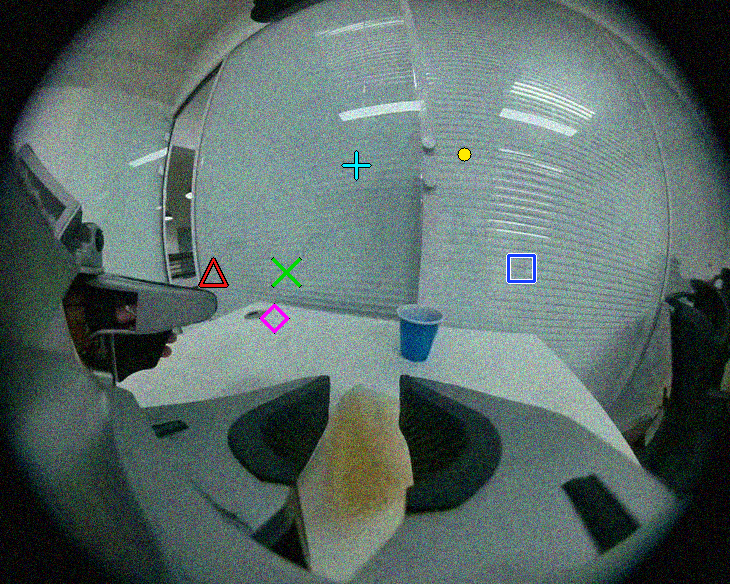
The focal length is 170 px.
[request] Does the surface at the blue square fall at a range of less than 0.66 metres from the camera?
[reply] Yep.
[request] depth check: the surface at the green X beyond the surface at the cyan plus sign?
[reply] Yep.
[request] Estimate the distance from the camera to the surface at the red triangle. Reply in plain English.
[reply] About 0.668 metres from the camera.
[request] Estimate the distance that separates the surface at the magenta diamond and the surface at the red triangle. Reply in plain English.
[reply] About 0.592 metres apart.
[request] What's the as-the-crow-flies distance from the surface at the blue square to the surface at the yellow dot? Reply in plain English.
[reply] Just about 0.308 metres.
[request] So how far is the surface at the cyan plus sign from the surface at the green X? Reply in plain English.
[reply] That's roughly 0.382 metres.
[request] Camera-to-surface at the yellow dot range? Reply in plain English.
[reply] The surface at the yellow dot sits about 0.311 metres away.
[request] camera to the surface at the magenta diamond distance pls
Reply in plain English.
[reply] It's roughly 0.401 metres from the lens.
